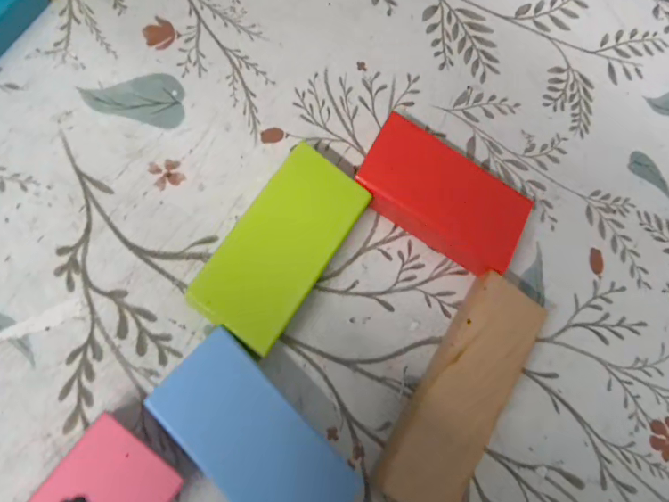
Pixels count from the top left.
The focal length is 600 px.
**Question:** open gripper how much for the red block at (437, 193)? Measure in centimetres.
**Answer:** Roughly 3.2 centimetres

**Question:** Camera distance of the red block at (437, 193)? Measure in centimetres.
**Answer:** Roughly 20.8 centimetres

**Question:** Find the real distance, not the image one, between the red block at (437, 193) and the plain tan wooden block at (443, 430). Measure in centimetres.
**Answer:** Roughly 7.2 centimetres

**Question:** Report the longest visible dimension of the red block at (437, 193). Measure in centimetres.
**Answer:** Roughly 6.0 centimetres

